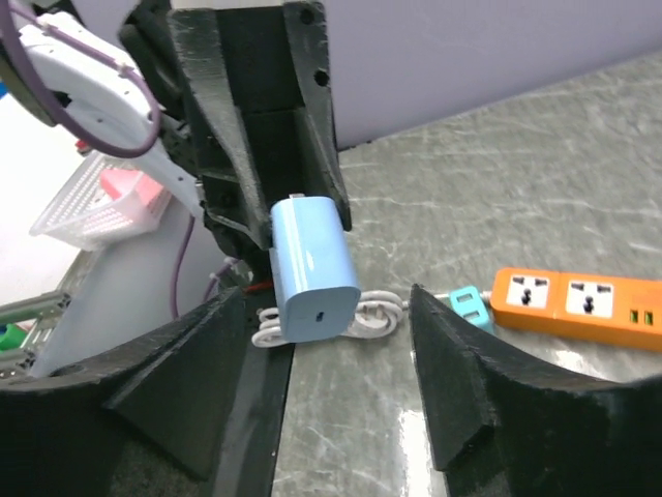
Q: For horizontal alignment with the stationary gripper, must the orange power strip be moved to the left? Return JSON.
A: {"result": true}
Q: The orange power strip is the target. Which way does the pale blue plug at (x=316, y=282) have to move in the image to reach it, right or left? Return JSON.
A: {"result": "right"}
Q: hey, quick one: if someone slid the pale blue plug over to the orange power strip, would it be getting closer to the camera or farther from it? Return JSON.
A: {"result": "farther"}
